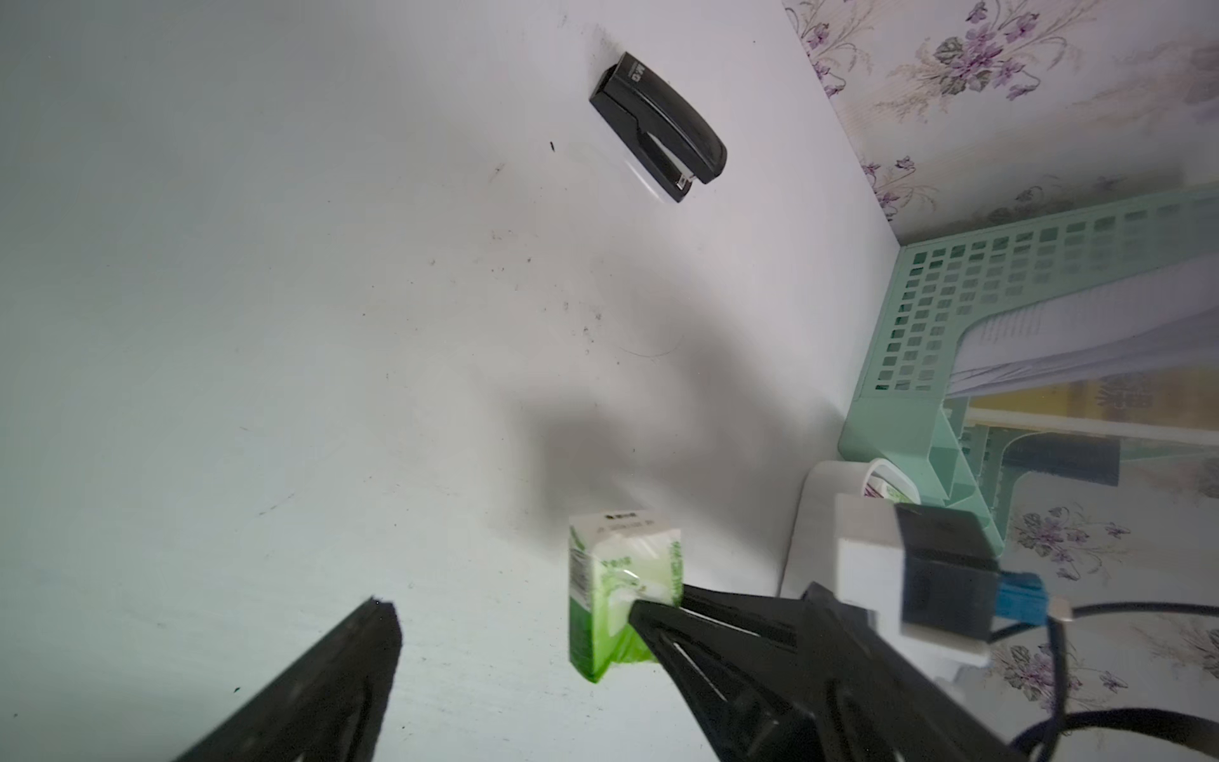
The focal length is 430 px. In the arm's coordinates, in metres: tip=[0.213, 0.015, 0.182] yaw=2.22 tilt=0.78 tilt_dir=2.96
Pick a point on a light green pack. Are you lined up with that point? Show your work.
Light green pack: at (624, 551)
Spot straight below the gripper: (416, 481)
Gap right in the picture ~ 0.077 m
Gap up in the picture ~ -0.027 m
Picture right, in the arm's axes = (cos(yaw), sin(yaw)) = (cos(2.22), sin(2.22)) = (-0.605, 0.797)
Picture up, in the arm's axes = (-sin(yaw), cos(yaw)) = (-0.797, -0.605)
Move = gap right * picture right + gap up * picture up = 0.077 * (-0.605, 0.797) + (-0.027) * (-0.797, -0.605) = (-0.025, 0.078) m
Target = tip + move = (0.213, 0.015) + (-0.025, 0.078) = (0.188, 0.093) m
Length of the move = sqrt((-0.025)**2 + 0.078**2) = 0.082 m
Lined up (within 0.02 m)? 0.082 >= 0.02, so no
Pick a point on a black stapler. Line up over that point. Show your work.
Black stapler: at (649, 115)
Spot straight below the gripper: (416, 481)
Gap right in the picture ~ 0.143 m
Gap up in the picture ~ 0.225 m
Picture right, in the arm's axes = (cos(yaw), sin(yaw)) = (cos(2.22), sin(2.22)) = (-0.605, 0.797)
Picture up, in the arm's axes = (-sin(yaw), cos(yaw)) = (-0.797, -0.605)
Move = gap right * picture right + gap up * picture up = 0.143 * (-0.605, 0.797) + 0.225 * (-0.797, -0.605) = (-0.266, -0.022) m
Target = tip + move = (0.213, 0.015) + (-0.266, -0.022) = (-0.053, -0.007) m
Length of the move = sqrt((-0.266)**2 + (-0.022)**2) = 0.267 m
Lined up already (within 0.02 m)? 0.267 >= 0.02, so no
